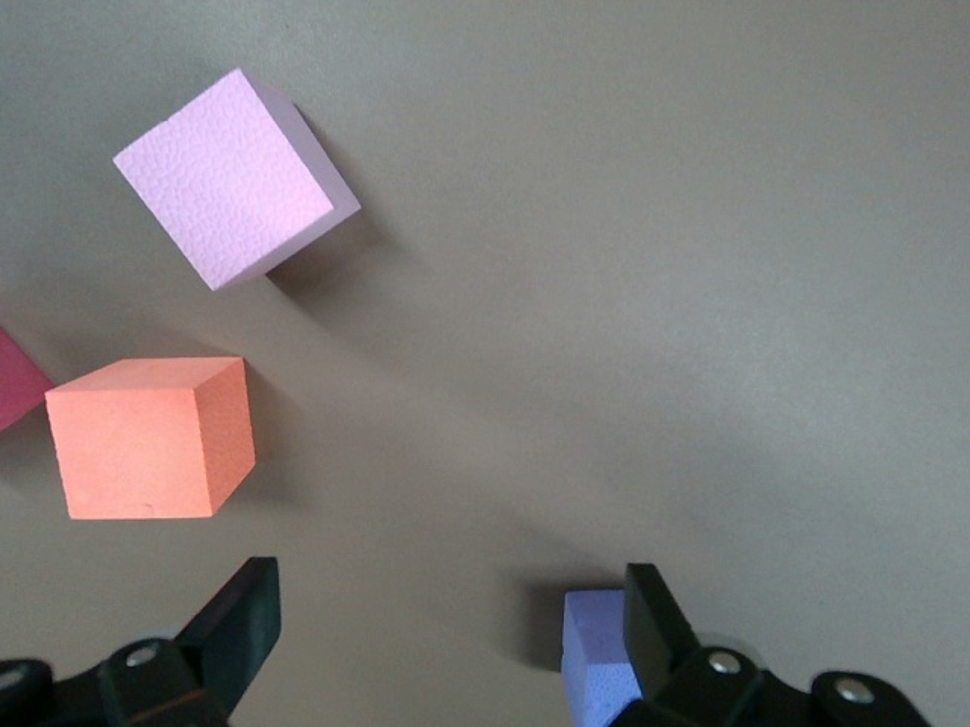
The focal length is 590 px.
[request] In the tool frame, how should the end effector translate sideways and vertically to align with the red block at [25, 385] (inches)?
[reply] left 8.6 inches and up 1.7 inches
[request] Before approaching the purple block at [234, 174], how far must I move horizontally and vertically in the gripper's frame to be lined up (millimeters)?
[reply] left 87 millimeters and up 131 millimeters
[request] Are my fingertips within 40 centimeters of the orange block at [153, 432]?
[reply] yes
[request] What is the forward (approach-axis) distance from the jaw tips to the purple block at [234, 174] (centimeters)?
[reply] 6.9 centimeters
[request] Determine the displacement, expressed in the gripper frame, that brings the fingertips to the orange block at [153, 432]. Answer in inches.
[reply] left 5.2 inches, up 1.1 inches and forward 3.4 inches
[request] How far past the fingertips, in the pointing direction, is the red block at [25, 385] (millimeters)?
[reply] 126 millimeters
